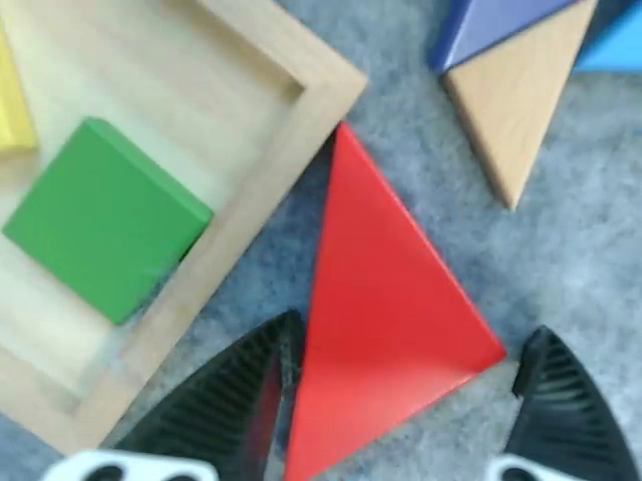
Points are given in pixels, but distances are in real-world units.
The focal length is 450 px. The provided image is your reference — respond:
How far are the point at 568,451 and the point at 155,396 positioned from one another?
10.1cm

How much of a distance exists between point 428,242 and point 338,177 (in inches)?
1.01

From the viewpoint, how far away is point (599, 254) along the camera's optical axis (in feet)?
0.36

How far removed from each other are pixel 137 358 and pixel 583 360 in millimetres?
113

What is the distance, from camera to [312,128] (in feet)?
0.33

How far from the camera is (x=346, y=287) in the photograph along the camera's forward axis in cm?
10.8

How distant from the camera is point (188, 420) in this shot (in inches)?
3.32

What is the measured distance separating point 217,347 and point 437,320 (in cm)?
5.8

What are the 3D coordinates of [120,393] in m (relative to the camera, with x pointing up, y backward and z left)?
(-0.039, -0.116, 0.054)

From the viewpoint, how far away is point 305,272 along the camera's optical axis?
117mm

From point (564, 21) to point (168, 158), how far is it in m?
0.09

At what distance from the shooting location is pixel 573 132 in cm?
10.7

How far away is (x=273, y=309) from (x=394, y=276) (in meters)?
0.03

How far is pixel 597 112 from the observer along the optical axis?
0.347 feet

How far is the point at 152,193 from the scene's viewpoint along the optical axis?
103mm

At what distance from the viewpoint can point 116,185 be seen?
0.337ft

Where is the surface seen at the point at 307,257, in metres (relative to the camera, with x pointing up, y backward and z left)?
(-0.004, -0.116, 0.006)

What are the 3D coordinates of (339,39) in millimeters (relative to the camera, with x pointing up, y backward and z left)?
(47, -105, -2)
